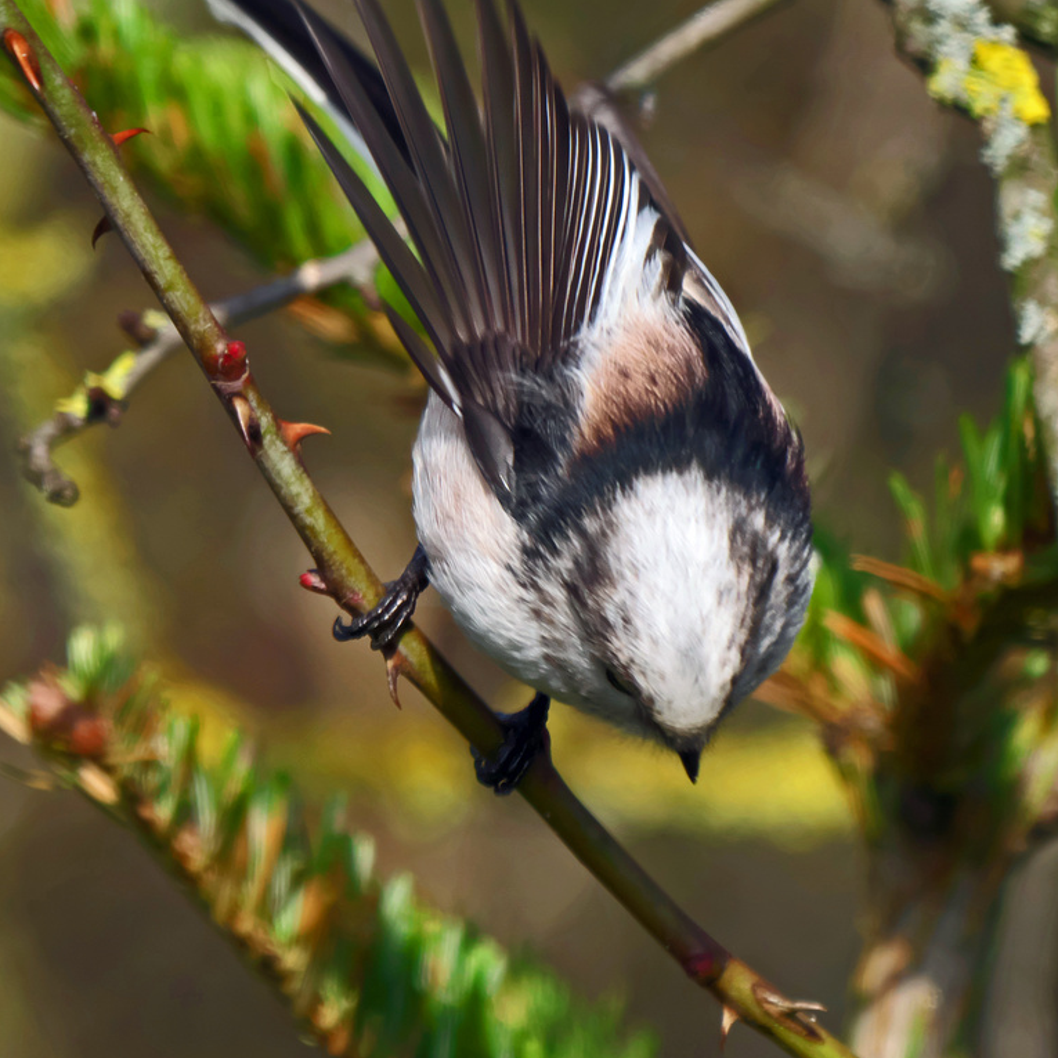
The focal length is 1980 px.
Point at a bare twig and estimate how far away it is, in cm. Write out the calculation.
Location: (158, 350)
Edges: (18, 458), (369, 241)
Apparent span = sqrt((369 - 18)^2 + (458 - 241)^2) = 413 px
Actual span ≈ 5.1 cm
Distance from the camera = focal length * actual span / apparent span = 1980 * 5.1 / 413 = 24.5 cm
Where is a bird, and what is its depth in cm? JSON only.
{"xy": [548, 369], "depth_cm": 30.4}
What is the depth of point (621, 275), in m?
0.333
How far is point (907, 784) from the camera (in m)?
0.259
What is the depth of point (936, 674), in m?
0.250
